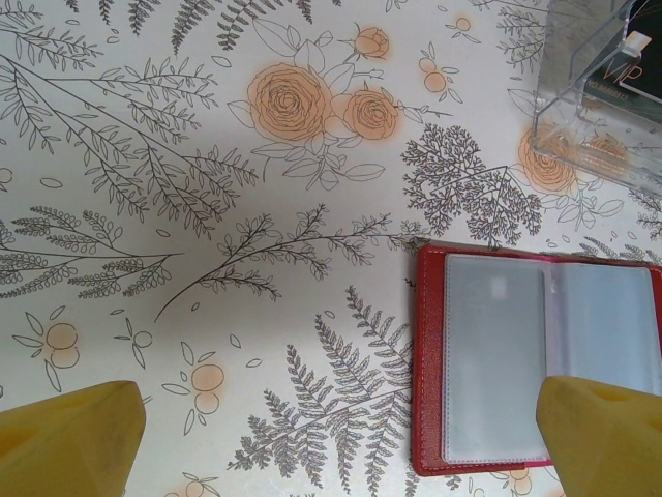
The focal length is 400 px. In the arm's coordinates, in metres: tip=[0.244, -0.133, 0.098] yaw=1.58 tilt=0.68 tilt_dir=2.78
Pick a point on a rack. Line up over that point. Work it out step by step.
Rack: at (595, 93)
Going straight down, the gripper lands at: (286, 361)
Error right in the picture ~ 0.153 m
Error up in the picture ~ 0.130 m
Picture right, in the arm's axes = (cos(yaw), sin(yaw)) = (cos(1.58), sin(1.58)) = (-0.009, 1.000)
Picture up, in the arm's axes = (-sin(yaw), cos(yaw)) = (-1.000, -0.009)
Move = error right * picture right + error up * picture up = 0.153 * (-0.009, 1.000) + 0.130 * (-1.000, -0.009) = (-0.131, 0.152) m
Goal = tip + move = (0.244, -0.133) + (-0.131, 0.152) = (0.113, 0.019) m
Distance to move = sqrt((-0.131)**2 + 0.152**2) = 0.201 m
Lined up to begin with (within 0.02 m)? 0.201 >= 0.02, so no
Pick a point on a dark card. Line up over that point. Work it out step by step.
Dark card: at (621, 88)
Going straight down, the gripper lands at: (286, 361)
Error right in the picture ~ 0.164 m
Error up in the picture ~ 0.130 m
Picture right, in the arm's axes = (cos(yaw), sin(yaw)) = (cos(1.58), sin(1.58)) = (-0.009, 1.000)
Picture up, in the arm's axes = (-sin(yaw), cos(yaw)) = (-1.000, -0.009)
Move = error right * picture right + error up * picture up = 0.164 * (-0.009, 1.000) + 0.130 * (-1.000, -0.009) = (-0.131, 0.163) m
Goal = tip + move = (0.244, -0.133) + (-0.131, 0.163) = (0.113, 0.030) m
Distance to move = sqrt((-0.131)**2 + 0.163**2) = 0.209 m
Lined up to begin with (within 0.02 m)? 0.209 >= 0.02, so no
